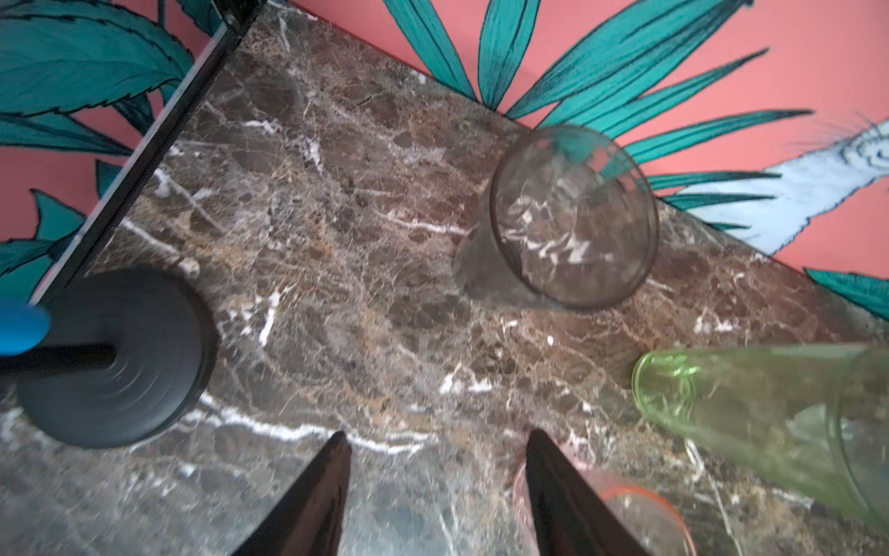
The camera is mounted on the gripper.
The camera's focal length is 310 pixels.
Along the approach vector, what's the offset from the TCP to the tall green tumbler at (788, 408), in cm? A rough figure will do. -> 6 cm
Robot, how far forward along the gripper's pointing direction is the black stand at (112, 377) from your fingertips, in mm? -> 94 mm
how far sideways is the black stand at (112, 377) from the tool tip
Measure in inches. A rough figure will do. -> 8 in left
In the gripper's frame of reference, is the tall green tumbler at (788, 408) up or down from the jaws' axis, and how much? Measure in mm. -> 53 mm down
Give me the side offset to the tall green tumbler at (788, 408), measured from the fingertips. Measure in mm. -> 195 mm right
